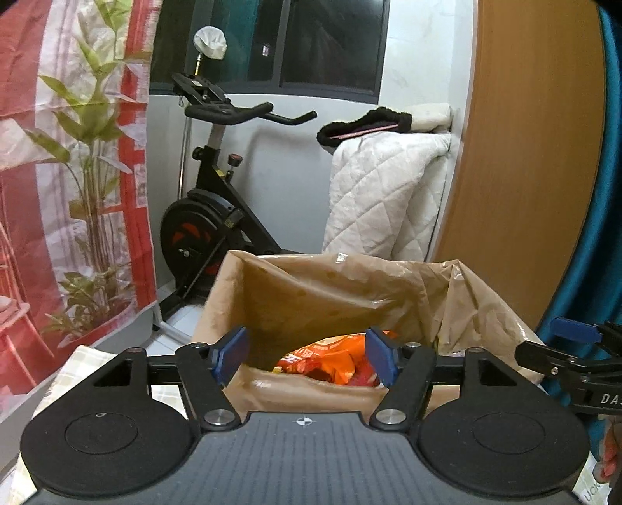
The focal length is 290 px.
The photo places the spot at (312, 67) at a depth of 1190 millimeters.
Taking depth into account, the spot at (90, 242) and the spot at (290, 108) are 960 millimeters apart.
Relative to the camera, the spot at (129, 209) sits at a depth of 813 millimeters.
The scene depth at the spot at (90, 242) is 699 millimeters.
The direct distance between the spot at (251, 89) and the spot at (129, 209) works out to 910 millimeters.
